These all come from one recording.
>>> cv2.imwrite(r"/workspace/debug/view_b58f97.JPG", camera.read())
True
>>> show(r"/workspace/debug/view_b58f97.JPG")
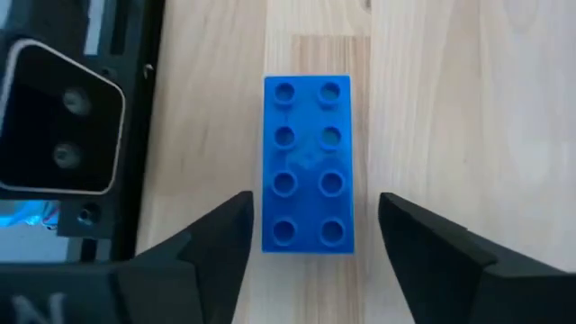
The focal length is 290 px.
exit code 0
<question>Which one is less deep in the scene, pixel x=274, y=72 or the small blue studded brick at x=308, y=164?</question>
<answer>small blue studded brick at x=308, y=164</answer>
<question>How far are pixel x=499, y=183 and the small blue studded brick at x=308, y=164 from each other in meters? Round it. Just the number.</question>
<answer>0.08</answer>
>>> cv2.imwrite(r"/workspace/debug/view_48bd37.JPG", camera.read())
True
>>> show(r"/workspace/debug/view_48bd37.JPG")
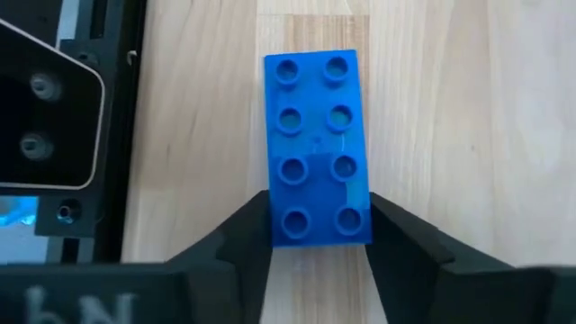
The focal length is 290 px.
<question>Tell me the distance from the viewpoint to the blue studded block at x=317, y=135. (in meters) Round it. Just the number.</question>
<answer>0.09</answer>
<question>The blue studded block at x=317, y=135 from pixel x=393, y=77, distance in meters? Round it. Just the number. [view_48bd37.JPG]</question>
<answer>0.04</answer>
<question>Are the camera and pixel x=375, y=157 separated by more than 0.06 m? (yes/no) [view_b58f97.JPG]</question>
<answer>Yes.</answer>
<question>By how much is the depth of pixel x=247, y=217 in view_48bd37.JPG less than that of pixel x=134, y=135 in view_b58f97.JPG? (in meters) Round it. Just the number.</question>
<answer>0.03</answer>
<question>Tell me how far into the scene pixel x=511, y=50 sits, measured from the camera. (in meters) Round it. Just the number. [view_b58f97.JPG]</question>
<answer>0.12</answer>
